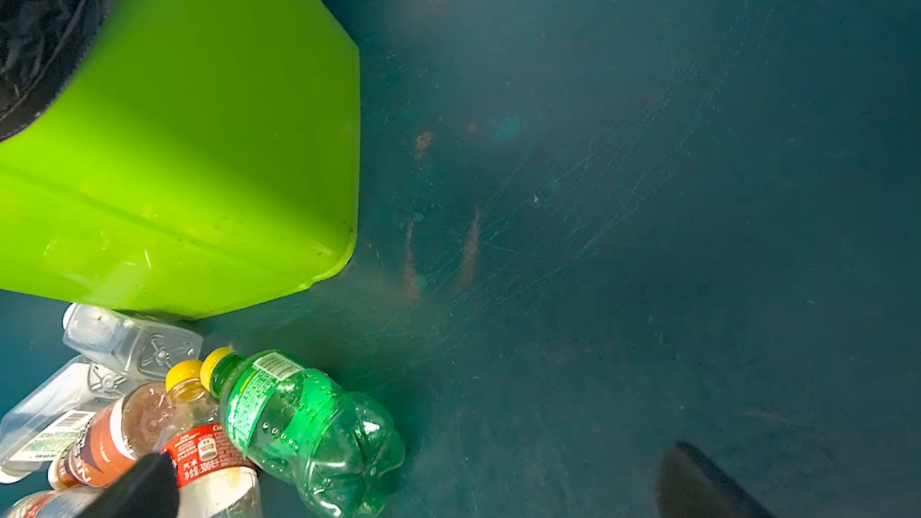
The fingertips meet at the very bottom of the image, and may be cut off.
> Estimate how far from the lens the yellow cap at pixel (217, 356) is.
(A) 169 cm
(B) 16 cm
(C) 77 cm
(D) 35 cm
(D) 35 cm
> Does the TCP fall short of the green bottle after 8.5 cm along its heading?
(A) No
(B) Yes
(B) Yes
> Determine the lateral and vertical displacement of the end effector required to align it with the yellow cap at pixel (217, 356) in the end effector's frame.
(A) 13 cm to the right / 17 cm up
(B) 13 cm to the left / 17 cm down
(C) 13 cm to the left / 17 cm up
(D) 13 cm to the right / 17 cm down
(B) 13 cm to the left / 17 cm down
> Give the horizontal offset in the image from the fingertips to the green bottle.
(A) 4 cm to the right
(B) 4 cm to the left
(B) 4 cm to the left
